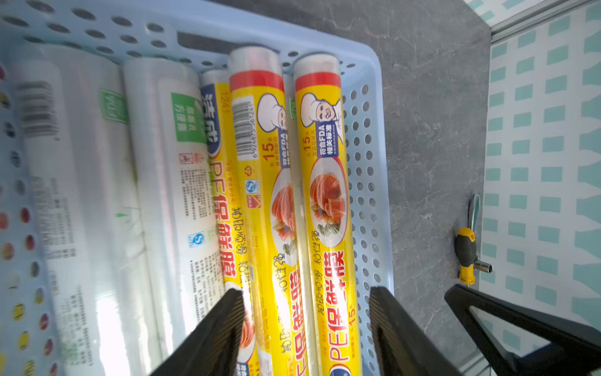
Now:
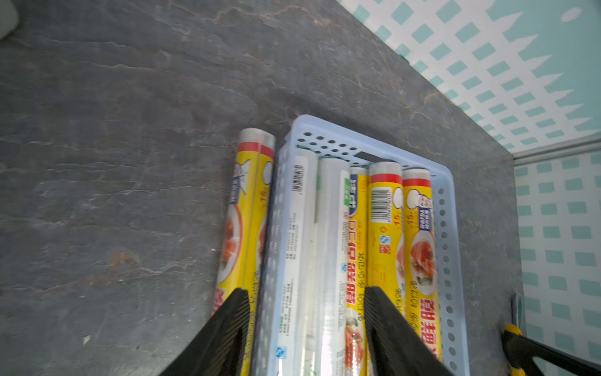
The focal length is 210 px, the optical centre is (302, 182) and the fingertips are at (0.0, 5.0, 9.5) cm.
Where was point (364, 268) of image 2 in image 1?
[243, 228]
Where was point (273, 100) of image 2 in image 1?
out of view
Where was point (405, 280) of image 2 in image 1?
[298, 235]
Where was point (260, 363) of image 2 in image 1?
out of view
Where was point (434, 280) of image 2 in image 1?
[342, 225]
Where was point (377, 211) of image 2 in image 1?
[240, 142]
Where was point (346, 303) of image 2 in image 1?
[224, 277]
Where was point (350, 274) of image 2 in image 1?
[225, 239]
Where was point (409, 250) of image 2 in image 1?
[308, 190]
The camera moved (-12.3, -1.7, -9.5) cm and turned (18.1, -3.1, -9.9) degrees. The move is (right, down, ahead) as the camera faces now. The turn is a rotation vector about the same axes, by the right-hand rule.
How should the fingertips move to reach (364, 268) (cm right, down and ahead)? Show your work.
Match in image 1: (243, 228)
Lens distortion: small
Without the rotation = (243, 228) rotated by (-18.1, 3.1, 9.9) degrees = (235, 292)
Parallax in x = 235 − 364 = -129 px
Pixels from centre = 235 − 302 = -67 px
Depth = (focal length × move right − pixels from centre × move ahead) / parallax = (210 × (-12.3) − (-67) × (-9.5)) / (-129) = (-2583 − 636.5) / (-129) = -3219.5 / (-129) = 25.0 cm
Right of the camera ≈ 7.4 cm
Down from the camera ≈ 9.6 cm
From the fingertips = (right, down, depth) − fingertips = (7.4, 9.6, 25.0) − (0.0, 5.0, 9.5) = (7.4, 4.6, 15.5) cm
Between the fingers? no
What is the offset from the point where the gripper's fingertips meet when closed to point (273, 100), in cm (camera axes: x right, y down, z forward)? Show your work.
Match in image 1: out of view, so can't triangulate
Depth ≈ 28.4 cm
Right of the camera ≈ -3.9 cm
Down from the camera ≈ -10.4 cm
From the fingertips = (right, down, depth) − fingertips = (-3.9, -10.4, 28.4) − (0.0, 5.0, 9.5) = (-3.9, -15.4, 18.9) cm
Between the fingers? no
